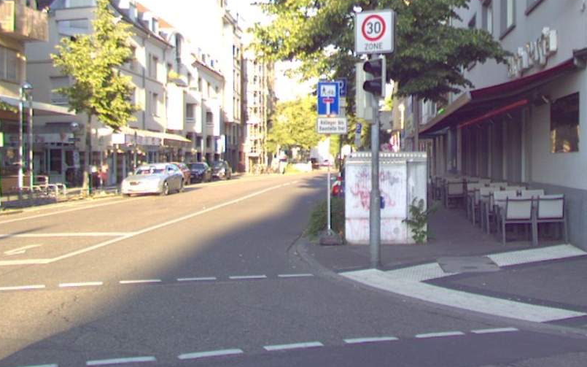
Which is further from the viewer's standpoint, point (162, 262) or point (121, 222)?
point (121, 222)

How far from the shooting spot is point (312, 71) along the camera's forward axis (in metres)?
30.5

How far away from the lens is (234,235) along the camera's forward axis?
15877 mm

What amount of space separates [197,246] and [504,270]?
6.01m

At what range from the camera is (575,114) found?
12.3 m

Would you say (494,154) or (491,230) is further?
(494,154)

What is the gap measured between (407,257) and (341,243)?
1.73 meters

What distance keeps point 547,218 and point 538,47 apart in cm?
387

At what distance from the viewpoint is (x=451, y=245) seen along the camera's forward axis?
13.4 meters

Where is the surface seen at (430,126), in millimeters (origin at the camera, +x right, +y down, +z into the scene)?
(3769, -1505, 19563)

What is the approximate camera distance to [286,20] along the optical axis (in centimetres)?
1610

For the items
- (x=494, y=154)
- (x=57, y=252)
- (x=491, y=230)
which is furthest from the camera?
(x=494, y=154)

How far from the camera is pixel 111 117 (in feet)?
110

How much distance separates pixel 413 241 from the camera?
516 inches

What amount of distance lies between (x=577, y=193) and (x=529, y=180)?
4.92 meters

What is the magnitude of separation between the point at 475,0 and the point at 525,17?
9.13 feet

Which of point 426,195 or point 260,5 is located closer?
point 426,195

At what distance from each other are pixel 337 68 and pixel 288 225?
12848 millimetres

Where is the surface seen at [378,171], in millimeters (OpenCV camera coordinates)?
(1568, -215, 13115)

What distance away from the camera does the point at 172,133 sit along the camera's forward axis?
60.8 meters

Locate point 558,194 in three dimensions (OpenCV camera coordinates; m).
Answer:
(5.03, 0.20, 13.43)

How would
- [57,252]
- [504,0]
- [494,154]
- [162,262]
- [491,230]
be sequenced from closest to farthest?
[162,262], [57,252], [491,230], [504,0], [494,154]

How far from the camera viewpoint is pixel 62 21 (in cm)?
4511
